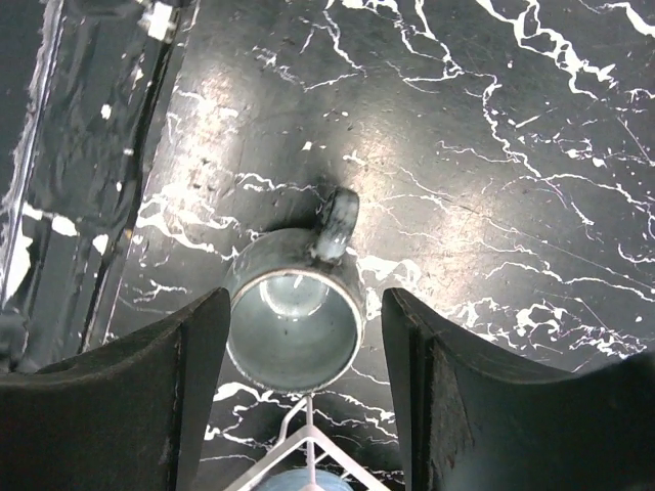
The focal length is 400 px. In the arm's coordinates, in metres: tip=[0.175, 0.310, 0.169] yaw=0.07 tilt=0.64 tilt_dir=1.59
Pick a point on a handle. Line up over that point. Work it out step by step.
Handle: pixel (340, 214)
Where the gripper would land: (303, 236)
Gap right in the picture ≈ 0.019 m
Gap up in the picture ≈ 0.018 m
Picture right, in the arm's axes = (cos(yaw), sin(yaw)) = (cos(0.07), sin(0.07)) = (0.998, 0.070)
Picture up, in the arm's axes = (-sin(yaw), cos(yaw)) = (-0.070, 0.998)
Move = gap right × picture right + gap up × picture up = 0.019 × (0.998, 0.070) + 0.018 × (-0.070, 0.998) = (0.018, 0.019) m
Goal = tip + move = (0.175, 0.310) + (0.018, 0.019) = (0.193, 0.329) m
Length of the move = √(0.018² + 0.019²) = 0.026 m
Lined up before moving (within 0.02 m)? 0.026 ≥ 0.02, so no
